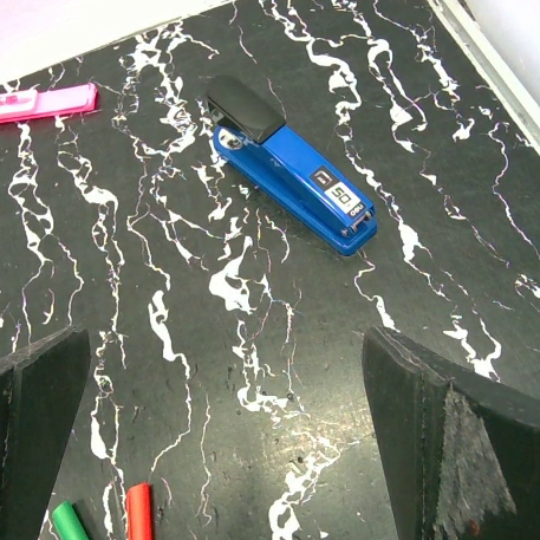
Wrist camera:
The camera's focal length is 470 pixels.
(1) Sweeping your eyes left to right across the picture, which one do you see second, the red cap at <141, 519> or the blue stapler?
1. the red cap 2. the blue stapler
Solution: 2. the blue stapler
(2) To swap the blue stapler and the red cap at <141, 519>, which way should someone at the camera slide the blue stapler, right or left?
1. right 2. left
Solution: 2. left
